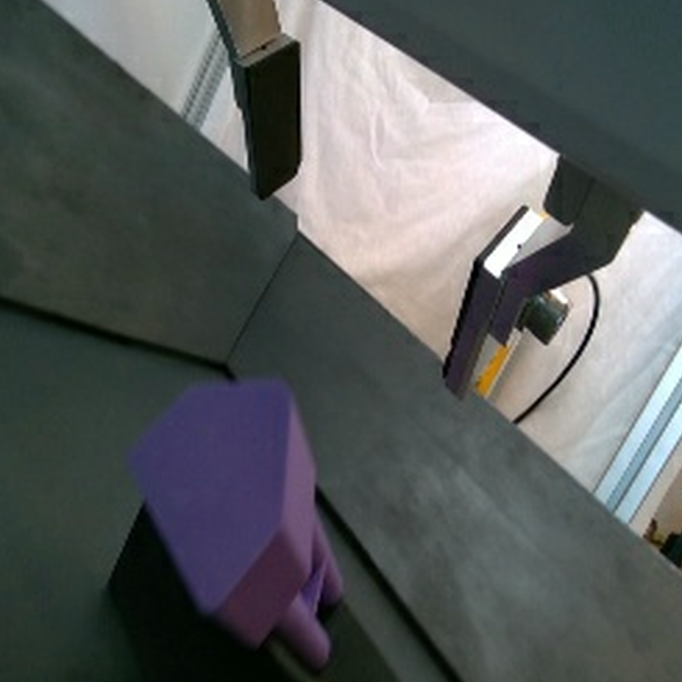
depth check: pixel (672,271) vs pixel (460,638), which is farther pixel (672,271)
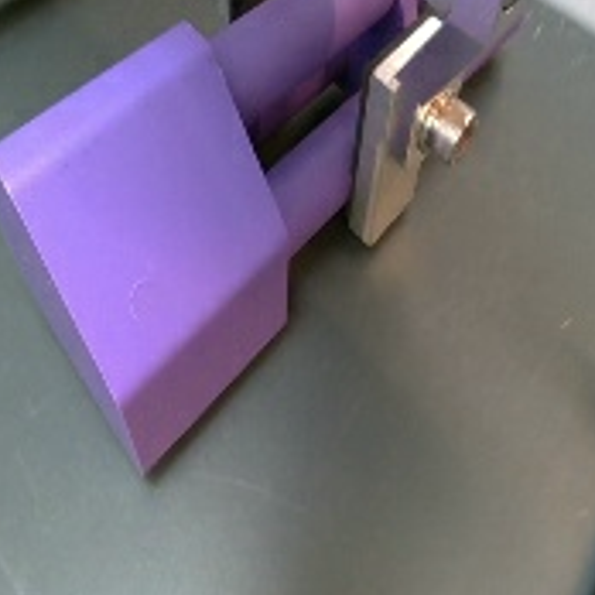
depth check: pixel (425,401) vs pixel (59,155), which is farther pixel (425,401)
